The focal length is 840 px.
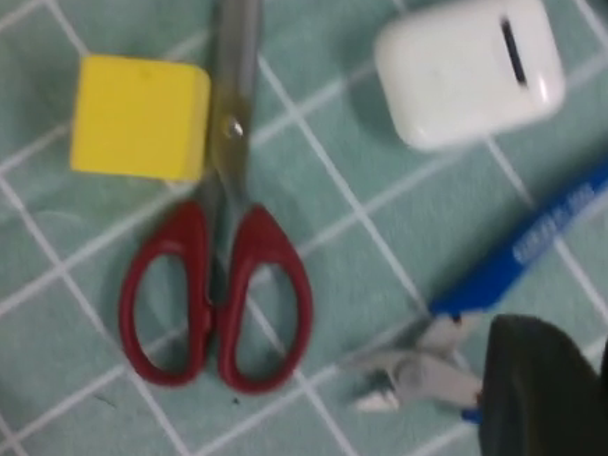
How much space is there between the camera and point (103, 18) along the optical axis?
0.919ft

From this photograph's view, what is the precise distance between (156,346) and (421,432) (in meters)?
0.09

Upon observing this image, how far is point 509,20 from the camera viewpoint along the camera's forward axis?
25.4cm

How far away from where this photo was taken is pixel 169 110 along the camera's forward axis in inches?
9.61

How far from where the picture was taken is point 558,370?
9.5 centimetres

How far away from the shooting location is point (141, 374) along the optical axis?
28.3cm

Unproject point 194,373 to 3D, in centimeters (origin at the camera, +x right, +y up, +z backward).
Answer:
(-3.6, -4.8, -27.9)

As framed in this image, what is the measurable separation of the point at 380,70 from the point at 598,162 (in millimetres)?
79

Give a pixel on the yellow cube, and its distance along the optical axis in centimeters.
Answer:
(141, 119), 24.5 centimeters

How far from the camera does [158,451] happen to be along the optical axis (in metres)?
0.29

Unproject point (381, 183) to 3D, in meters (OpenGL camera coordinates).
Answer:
(0.026, 0.015, -0.282)

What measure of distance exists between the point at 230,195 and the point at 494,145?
0.09 m

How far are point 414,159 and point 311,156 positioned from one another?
1.33 inches

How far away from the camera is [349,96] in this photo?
27.9cm

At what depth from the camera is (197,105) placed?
0.25 m

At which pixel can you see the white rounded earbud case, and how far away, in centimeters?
(469, 67), 25.6 centimeters
